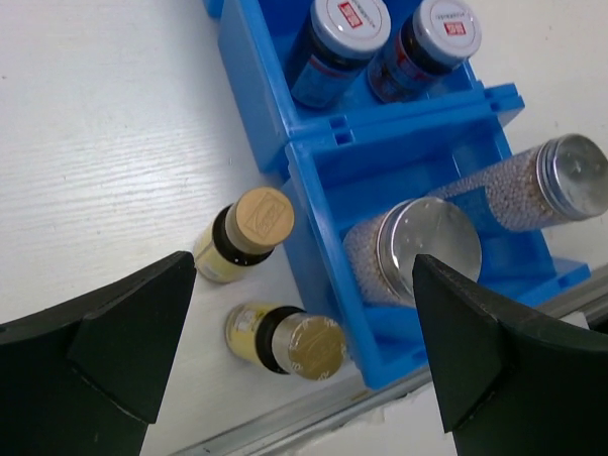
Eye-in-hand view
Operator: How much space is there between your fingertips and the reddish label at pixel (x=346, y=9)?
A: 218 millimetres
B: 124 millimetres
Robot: A: 218 millimetres
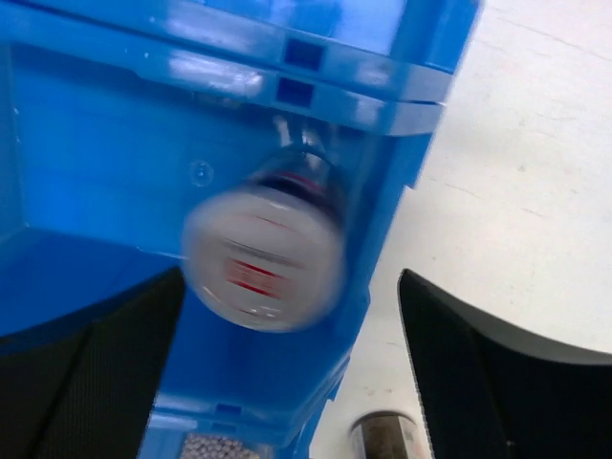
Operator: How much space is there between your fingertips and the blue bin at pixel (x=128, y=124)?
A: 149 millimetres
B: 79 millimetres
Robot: A: 149 millimetres
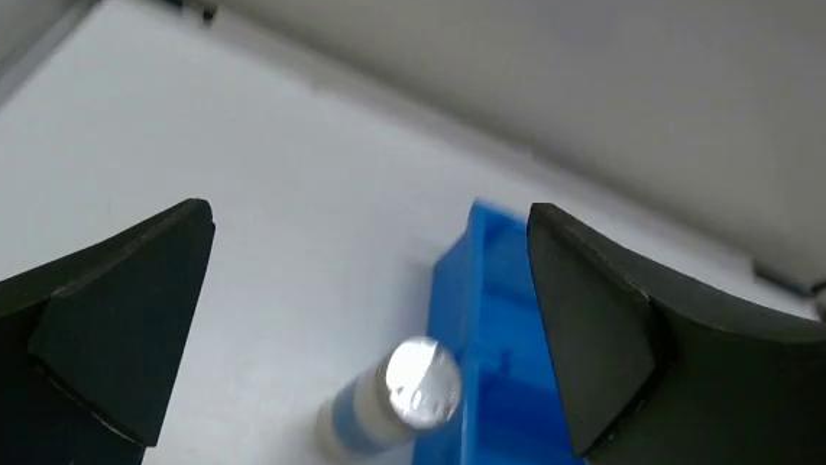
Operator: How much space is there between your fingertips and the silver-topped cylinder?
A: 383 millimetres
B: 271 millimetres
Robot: B: 271 millimetres
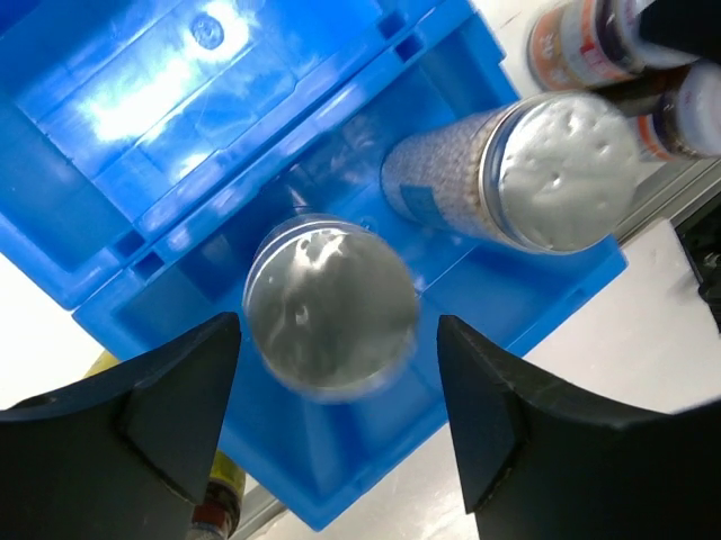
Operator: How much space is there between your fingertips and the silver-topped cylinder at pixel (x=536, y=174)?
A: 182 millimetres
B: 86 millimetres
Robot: B: 86 millimetres
